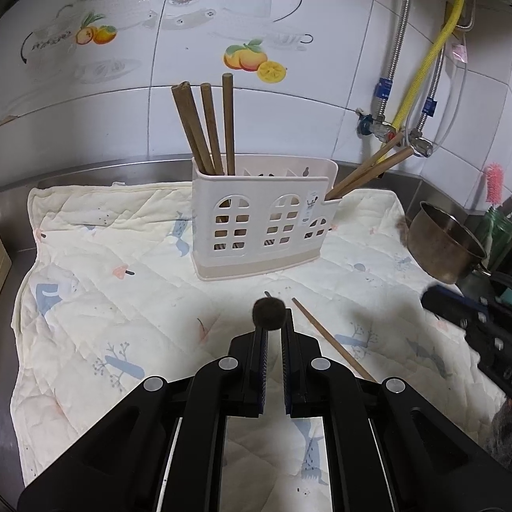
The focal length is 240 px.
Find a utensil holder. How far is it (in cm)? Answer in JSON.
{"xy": [262, 219], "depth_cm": 27.1}
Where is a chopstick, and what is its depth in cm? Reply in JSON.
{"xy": [319, 327], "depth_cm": 27.7}
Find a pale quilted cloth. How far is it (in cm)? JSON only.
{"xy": [114, 308], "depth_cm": 23.4}
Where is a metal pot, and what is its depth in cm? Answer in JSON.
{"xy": [444, 247], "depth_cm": 36.0}
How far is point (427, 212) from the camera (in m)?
0.47
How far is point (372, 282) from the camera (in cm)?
36.0
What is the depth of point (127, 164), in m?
0.28
